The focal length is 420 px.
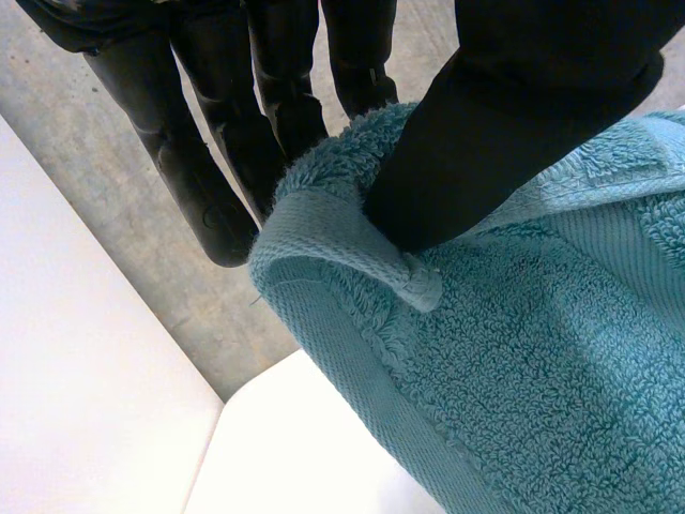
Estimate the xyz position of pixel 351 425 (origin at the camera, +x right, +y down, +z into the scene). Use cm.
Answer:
(0.8, 15.5, 39.4)

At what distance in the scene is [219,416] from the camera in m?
0.619

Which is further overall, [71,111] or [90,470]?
[71,111]

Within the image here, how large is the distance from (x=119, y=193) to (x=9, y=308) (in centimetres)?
25.5

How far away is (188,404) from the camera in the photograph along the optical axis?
0.567m

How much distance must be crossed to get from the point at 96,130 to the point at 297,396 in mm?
456

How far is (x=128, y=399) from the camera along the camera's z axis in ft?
1.526

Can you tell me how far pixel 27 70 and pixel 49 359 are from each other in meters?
0.410

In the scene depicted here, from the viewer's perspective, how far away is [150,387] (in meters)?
0.511

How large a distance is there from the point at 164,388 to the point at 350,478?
12.41 inches

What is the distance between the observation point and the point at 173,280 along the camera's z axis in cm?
63.0

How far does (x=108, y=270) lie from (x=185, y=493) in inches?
12.21

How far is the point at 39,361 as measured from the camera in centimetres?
38.5

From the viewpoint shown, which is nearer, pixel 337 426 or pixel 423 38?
pixel 337 426

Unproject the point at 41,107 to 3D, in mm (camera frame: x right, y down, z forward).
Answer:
(-413, -209, 568)

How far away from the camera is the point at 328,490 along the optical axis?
1.092ft

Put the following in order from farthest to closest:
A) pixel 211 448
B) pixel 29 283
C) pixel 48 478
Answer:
pixel 211 448
pixel 29 283
pixel 48 478

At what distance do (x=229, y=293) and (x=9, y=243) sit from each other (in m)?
0.280

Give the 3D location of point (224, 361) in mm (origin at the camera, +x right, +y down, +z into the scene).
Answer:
(-188, 159, 662)

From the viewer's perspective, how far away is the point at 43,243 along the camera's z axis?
483mm

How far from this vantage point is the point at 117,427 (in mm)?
425

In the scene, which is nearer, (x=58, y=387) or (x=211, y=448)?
(x=58, y=387)

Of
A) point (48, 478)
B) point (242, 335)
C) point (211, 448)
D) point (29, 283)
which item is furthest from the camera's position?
point (242, 335)
